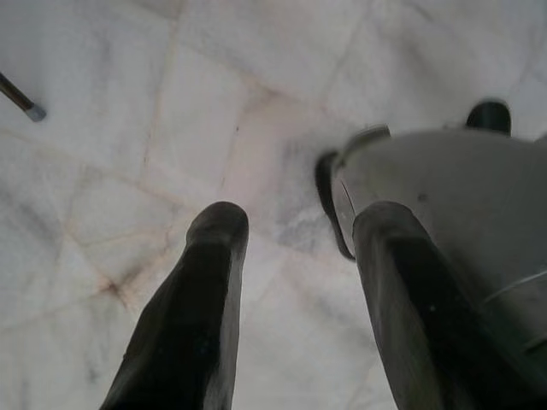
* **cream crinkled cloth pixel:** Not in view
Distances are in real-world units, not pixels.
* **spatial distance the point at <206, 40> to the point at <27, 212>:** 447 millimeters
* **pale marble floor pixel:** <170, 127>
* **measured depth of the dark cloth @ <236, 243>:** Not in the image
